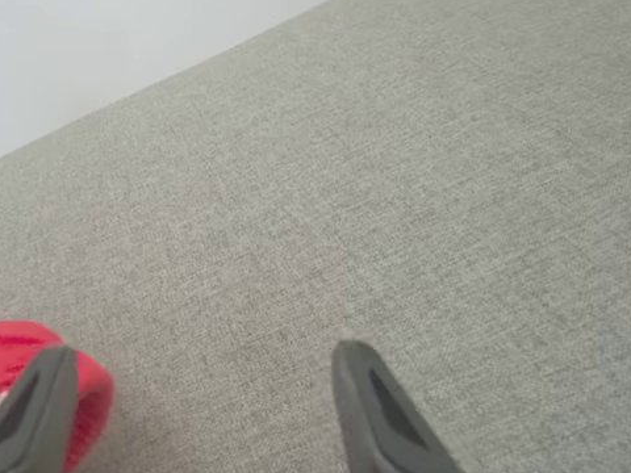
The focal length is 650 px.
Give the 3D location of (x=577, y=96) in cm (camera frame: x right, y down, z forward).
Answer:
(8.4, -4.4, 23.2)

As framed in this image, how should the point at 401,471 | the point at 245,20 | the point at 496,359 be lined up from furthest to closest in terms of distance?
the point at 245,20
the point at 496,359
the point at 401,471

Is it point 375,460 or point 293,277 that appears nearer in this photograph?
point 375,460

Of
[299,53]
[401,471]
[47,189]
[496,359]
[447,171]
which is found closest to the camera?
[401,471]

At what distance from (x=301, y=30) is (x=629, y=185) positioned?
23.0cm

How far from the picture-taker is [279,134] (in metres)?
0.263

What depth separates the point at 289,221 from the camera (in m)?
0.212

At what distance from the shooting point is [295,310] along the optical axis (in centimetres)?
17.7

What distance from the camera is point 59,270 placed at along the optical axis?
222 millimetres

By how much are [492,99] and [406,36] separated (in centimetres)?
8.4

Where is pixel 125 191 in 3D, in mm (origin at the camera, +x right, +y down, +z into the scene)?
(-77, -19, 260)

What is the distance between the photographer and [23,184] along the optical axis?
0.304m

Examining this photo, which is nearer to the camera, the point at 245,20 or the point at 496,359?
the point at 496,359

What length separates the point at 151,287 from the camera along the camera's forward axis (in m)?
0.200

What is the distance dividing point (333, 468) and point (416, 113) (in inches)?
5.89

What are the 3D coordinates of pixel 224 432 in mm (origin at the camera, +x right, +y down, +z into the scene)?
(-21, 47, 149)

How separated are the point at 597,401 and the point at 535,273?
41 millimetres

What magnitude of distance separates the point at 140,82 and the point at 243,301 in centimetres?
43.2

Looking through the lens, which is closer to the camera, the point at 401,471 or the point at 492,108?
the point at 401,471

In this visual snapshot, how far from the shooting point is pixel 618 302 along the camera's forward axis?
0.519 ft

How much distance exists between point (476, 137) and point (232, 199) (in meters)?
0.083

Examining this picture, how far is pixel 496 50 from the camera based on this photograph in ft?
0.906

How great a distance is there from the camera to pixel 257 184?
23.5 centimetres
